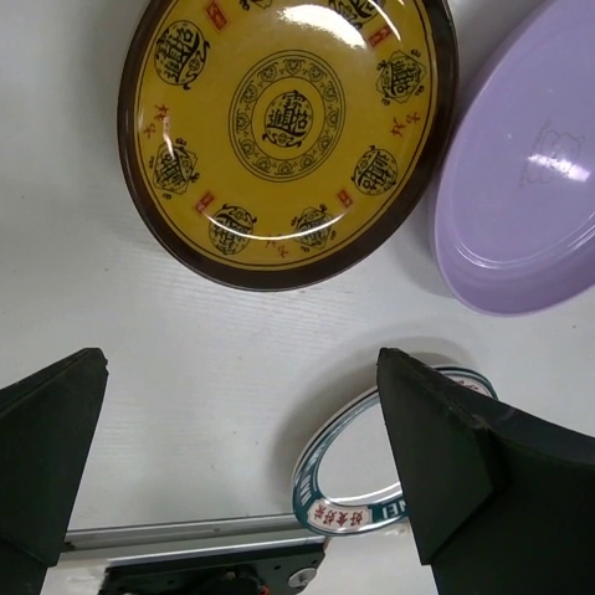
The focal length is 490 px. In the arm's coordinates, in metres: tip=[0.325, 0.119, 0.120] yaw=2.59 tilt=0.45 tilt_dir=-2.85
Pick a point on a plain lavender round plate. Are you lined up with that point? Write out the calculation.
Plain lavender round plate: pixel (544, 201)
Where the gripper would land: (189, 255)
Gap right in the picture ≈ 0.228 m
Gap up in the picture ≈ -0.012 m (measured in the arm's xy plane; from this camera angle, the point appears above the landing spot)
Picture right, in the arm's axes = (cos(yaw), sin(yaw)) = (cos(2.59), sin(2.59)) = (-0.852, 0.524)
Picture up, in the arm's axes = (-sin(yaw), cos(yaw)) = (-0.524, -0.852)
Move = gap right · picture right + gap up · picture up = 0.228 · (-0.852, 0.524) + (-0.012) · (-0.524, -0.852) = (-0.188, 0.130) m
New position = tip + move = (0.325, 0.119) + (-0.188, 0.130) = (0.137, 0.249) m
Distance to move = √((-0.188)² + 0.130²) = 0.229 m
Lined up (within 0.02 m)? 0.229 ≥ 0.02, so no
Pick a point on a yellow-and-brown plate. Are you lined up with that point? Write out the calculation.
Yellow-and-brown plate: pixel (285, 123)
Where the gripper would land: (189, 255)
Gap right in the picture ≈ 0.049 m
Gap up in the picture ≈ 0.049 m
Picture right, in the arm's axes = (cos(yaw), sin(yaw)) = (cos(2.59), sin(2.59)) = (-0.852, 0.524)
Picture up, in the arm's axes = (-sin(yaw), cos(yaw)) = (-0.524, -0.852)
Move = gap right · picture right + gap up · picture up = 0.049 · (-0.852, 0.524) + 0.049 · (-0.524, -0.852) = (-0.067, -0.016) m
New position = tip + move = (0.325, 0.119) + (-0.067, -0.016) = (0.258, 0.103) m
Distance to move = √((-0.067)² + (-0.016)²) = 0.069 m
Lined up (within 0.02 m)? 0.069 ≥ 0.02, so no
